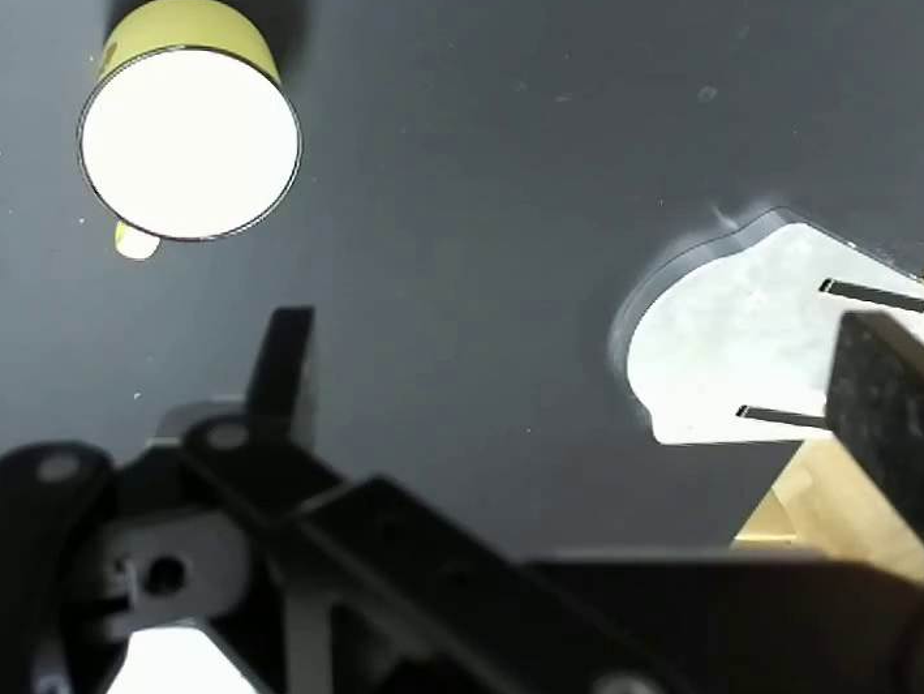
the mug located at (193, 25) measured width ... 0.092 m
